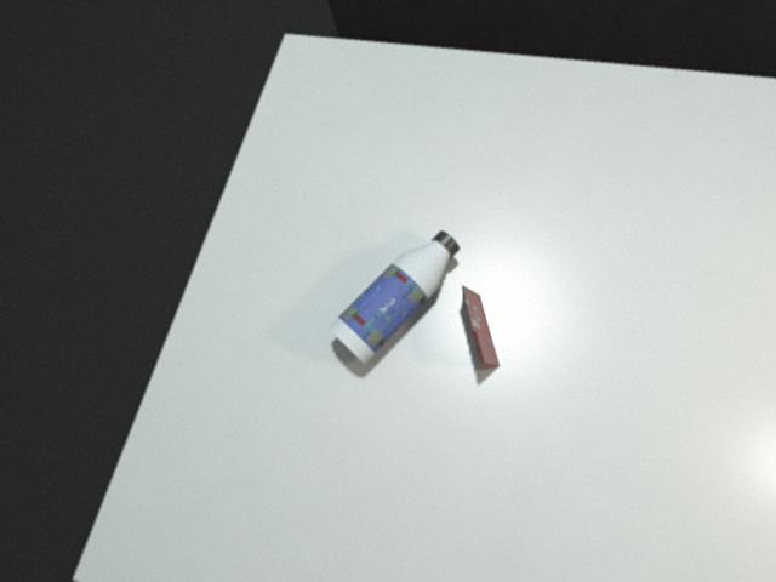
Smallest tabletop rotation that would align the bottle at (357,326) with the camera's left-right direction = 45 degrees
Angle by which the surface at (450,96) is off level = 0 degrees
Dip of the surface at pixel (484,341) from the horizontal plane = 67 degrees
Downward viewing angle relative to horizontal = 69 degrees
